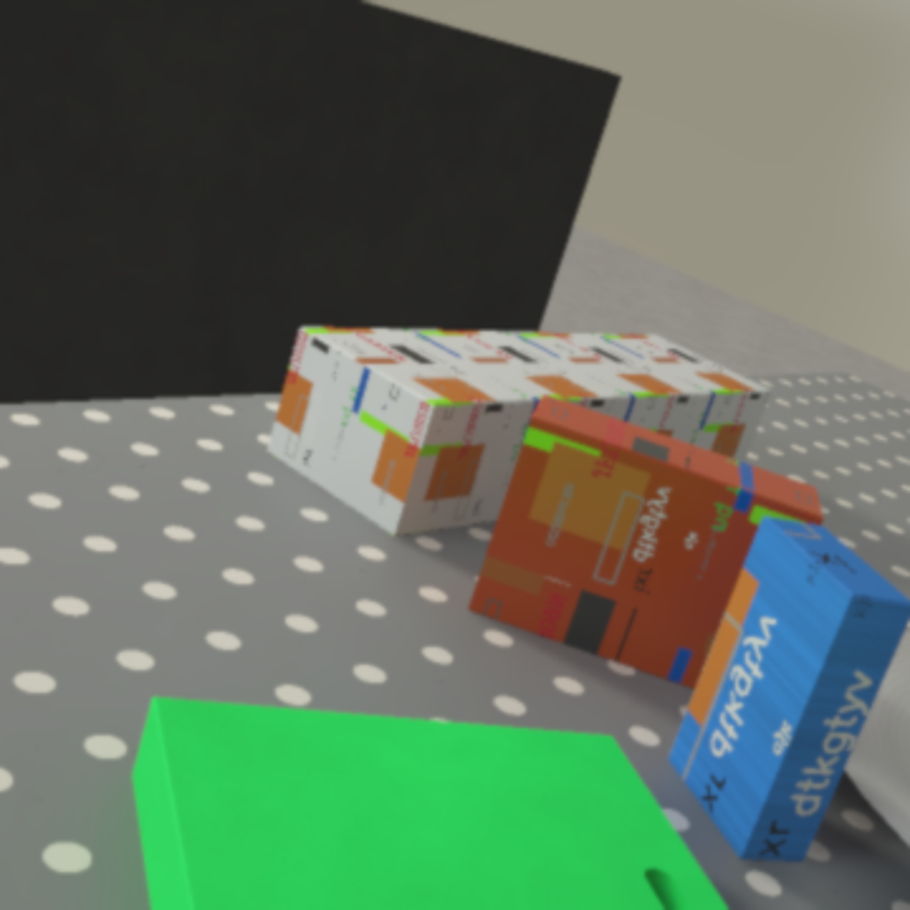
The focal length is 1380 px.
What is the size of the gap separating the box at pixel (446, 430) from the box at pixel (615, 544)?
about 1.3 in

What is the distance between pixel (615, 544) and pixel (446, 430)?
about 3.3 in

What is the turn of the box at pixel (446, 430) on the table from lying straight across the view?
about 47 deg

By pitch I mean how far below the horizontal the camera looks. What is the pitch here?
about 18 deg

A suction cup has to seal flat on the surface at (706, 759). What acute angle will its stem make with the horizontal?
about 0 deg

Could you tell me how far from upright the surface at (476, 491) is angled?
about 0 deg

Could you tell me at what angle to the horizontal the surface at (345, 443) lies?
about 90 deg

